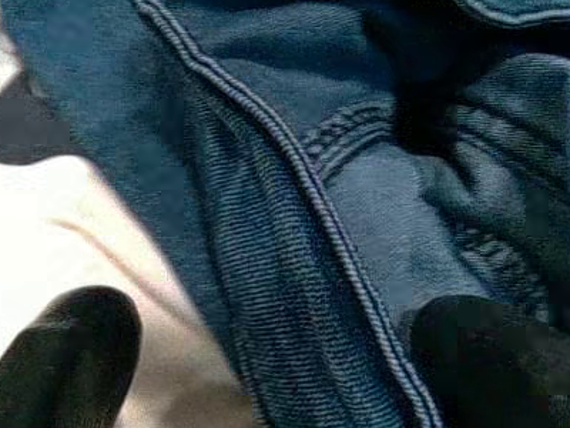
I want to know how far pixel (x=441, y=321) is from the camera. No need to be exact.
About 10 centimetres
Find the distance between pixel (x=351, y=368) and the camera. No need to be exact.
About 9 centimetres
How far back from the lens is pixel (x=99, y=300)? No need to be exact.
About 10 centimetres
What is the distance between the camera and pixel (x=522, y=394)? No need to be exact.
About 7 centimetres
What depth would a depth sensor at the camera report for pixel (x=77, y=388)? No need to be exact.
About 7 centimetres
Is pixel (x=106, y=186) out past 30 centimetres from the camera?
No
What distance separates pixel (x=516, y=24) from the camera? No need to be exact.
About 13 centimetres
